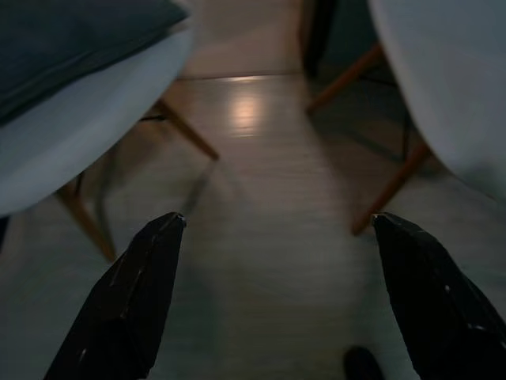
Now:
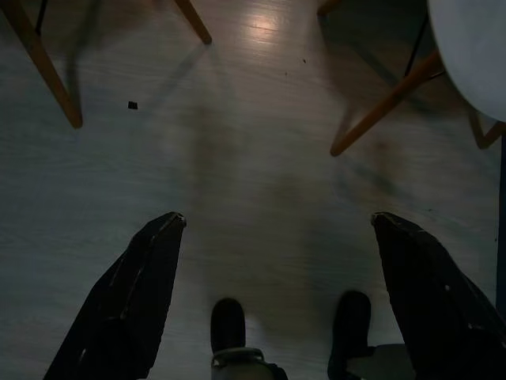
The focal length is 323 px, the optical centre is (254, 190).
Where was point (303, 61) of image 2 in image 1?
[304, 156]
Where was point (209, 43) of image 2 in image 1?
[218, 159]
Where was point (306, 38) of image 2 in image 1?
[301, 135]
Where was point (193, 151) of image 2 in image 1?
[223, 261]
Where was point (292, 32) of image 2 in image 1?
[287, 133]
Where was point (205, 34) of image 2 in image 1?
[213, 152]
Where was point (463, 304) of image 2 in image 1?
on the gripper
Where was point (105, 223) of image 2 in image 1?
hidden
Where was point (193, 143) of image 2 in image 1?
[222, 253]
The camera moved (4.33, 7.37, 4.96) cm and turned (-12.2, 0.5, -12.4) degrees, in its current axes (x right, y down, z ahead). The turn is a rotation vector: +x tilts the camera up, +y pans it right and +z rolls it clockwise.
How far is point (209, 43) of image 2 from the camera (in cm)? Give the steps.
In image 1: (218, 159)
Lens distortion: small
With the camera's turn undone = (218, 159) rotated by (12.2, -0.5, 12.4) degrees = (229, 80)
Shift in y = 80 - 43 = 37 px
Pixels from centre = 80 - 190 = -110 px
Depth = (focal length * move down - pixels from centre * move ahead) / shift = (323 * 7.37 - (-110) * 4.96) / 37 = (2380.51 - (-545.6)) / 37 = 2926.11 / 37 = 79.1 cm
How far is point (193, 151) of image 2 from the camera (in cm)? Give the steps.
In image 1: (223, 261)
Lens distortion: small
With the camera's turn undone = (223, 261) rotated by (12.2, -0.5, 12.4) degrees = (214, 183)
Shift in y = 183 - 151 = 32 px
Pixels from centre = 183 - 190 = -7 px
Depth = (focal length * move down - pixels from centre * move ahead) / shift = (323 * 7.37 - (-7) * 4.96) / 32 = (2380.51 - (-34.72)) / 32 = 2415.23 / 32 = 75.5 cm
